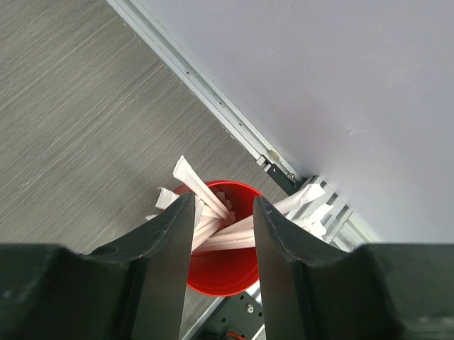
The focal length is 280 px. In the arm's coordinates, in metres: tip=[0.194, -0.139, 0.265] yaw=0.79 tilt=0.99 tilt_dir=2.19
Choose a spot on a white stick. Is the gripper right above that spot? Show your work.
White stick: pixel (207, 197)
Spot straight below the gripper: (182, 197)
Gap right in the image ≈ 0.011 m
Gap up in the image ≈ 0.001 m
Image right, in the arm's axes = (cos(yaw), sin(yaw)) = (cos(0.79), sin(0.79)) = (0.704, 0.710)
Image up, in the arm's axes = (-sin(yaw), cos(yaw)) = (-0.710, 0.704)
Move = gap right × image right + gap up × image up = 0.011 × (0.704, 0.710) + 0.001 × (-0.710, 0.704) = (0.007, 0.009) m
Target = tip + move = (0.194, -0.139) + (0.007, 0.009) = (0.201, -0.130) m
Length of the move = √(0.007² + 0.009²) = 0.011 m
Lined up (within 0.02 m)? 0.011 < 0.02, so yes
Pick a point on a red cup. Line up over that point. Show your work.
Red cup: pixel (221, 273)
Spot straight below the gripper: (182, 197)
Gap right in the image ≈ 0.033 m
Gap up in the image ≈ -0.077 m
Image right, in the arm's axes = (cos(yaw), sin(yaw)) = (cos(0.79), sin(0.79)) = (0.704, 0.710)
Image up, in the arm's axes = (-sin(yaw), cos(yaw)) = (-0.710, 0.704)
Move = gap right × image right + gap up × image up = 0.033 × (0.704, 0.710) + (-0.077) × (-0.710, 0.704) = (0.078, -0.031) m
Target = tip + move = (0.194, -0.139) + (0.078, -0.031) = (0.272, -0.170) m
Length of the move = √(0.078² + (-0.031)²) = 0.084 m
Lined up already (within 0.02 m)? 0.084 ≥ 0.02, so no
